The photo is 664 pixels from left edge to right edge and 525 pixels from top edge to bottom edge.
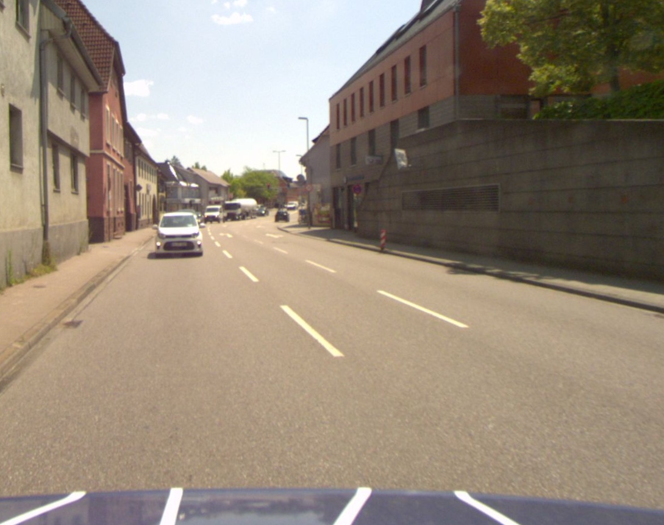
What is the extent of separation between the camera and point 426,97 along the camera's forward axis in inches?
1042

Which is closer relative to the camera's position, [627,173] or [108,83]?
[627,173]

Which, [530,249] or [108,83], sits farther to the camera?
[108,83]

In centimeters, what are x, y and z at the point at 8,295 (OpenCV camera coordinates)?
(-577, 65, 889)

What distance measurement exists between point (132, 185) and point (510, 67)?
2390cm

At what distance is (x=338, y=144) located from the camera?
132ft

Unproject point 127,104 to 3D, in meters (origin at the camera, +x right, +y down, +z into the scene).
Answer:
(-12.04, -9.28, 30.27)

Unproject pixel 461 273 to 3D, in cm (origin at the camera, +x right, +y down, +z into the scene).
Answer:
(292, 23, 1542)

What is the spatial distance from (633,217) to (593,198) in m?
1.16

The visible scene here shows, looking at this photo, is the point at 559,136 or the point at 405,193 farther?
the point at 405,193

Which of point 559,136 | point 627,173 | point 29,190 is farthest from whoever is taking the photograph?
point 559,136

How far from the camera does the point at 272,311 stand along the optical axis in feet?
30.5

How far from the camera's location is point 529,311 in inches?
409

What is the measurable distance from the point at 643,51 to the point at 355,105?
22.2 metres

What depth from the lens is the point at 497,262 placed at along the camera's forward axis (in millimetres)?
17555

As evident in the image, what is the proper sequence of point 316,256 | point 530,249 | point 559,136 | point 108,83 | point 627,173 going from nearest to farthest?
point 627,173 < point 559,136 < point 530,249 < point 316,256 < point 108,83

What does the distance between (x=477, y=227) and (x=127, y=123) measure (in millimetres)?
21682

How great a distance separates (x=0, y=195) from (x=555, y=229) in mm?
12626

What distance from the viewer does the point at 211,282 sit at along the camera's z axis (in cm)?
1274

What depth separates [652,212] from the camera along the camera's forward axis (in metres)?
12.5

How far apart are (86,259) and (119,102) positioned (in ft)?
53.0

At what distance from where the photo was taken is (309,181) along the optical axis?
49.2m

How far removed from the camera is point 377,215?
88.1ft
